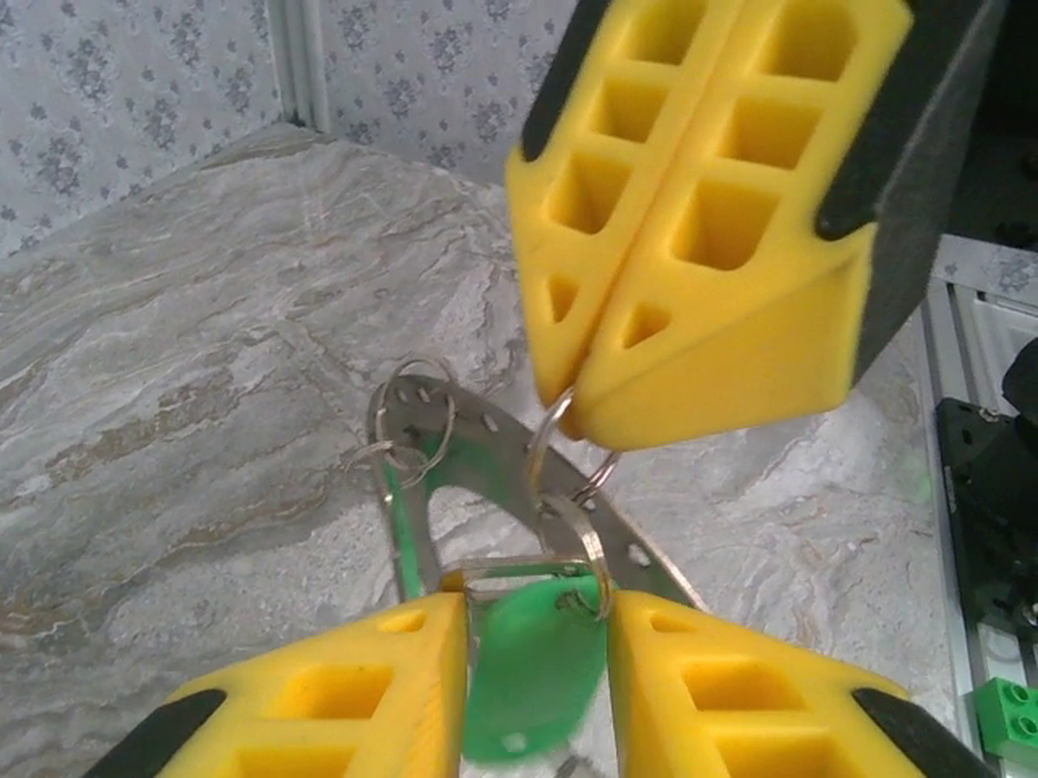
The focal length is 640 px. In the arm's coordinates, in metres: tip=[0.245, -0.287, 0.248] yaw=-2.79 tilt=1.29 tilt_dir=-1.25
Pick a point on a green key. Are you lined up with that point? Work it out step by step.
Green key: at (527, 688)
Where the gripper would land if it went straight down: (530, 656)
Error right in the image ~ 0.001 m
Error up in the image ~ 0.000 m
Image right, in the arm's axes = (cos(yaw), sin(yaw)) = (cos(-2.79), sin(-2.79)) = (-0.939, -0.344)
Image up, in the arm's axes = (-sin(yaw), cos(yaw)) = (0.344, -0.939)
Move = error right * image right + error up * image up = 0.001 * (-0.939, -0.344) + 0.000 * (0.344, -0.939) = (-0.001, 0.000) m
Goal = tip + move = (0.245, -0.287) + (-0.001, 0.000) = (0.244, -0.287) m
Distance to move = sqrt((-0.001)**2 + 0.000**2) = 0.001 m
Lined up (within 0.02 m)? 0.001 < 0.02, so yes
